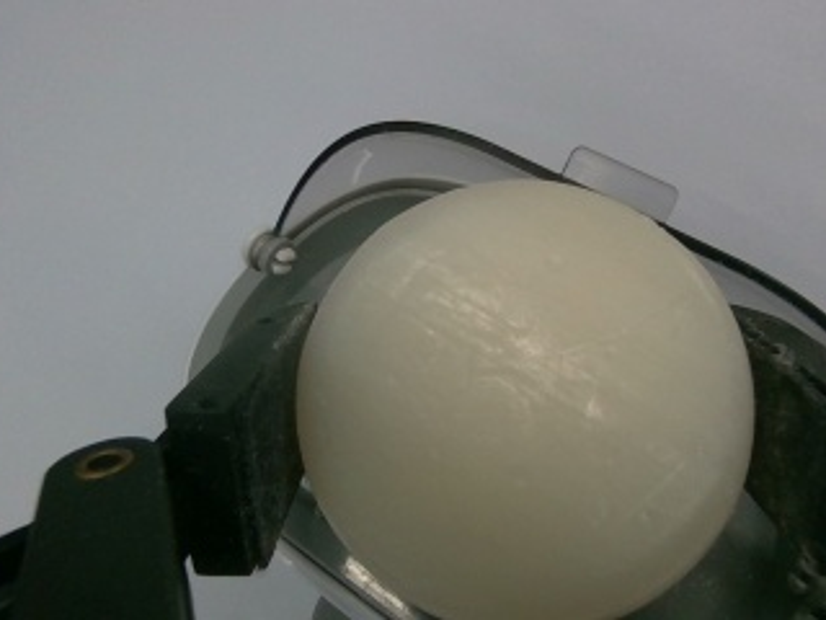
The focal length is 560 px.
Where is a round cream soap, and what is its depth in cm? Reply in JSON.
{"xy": [525, 388], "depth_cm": 7.2}
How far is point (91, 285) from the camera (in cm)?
18.5
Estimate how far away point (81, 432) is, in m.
0.168
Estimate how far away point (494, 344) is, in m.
0.074
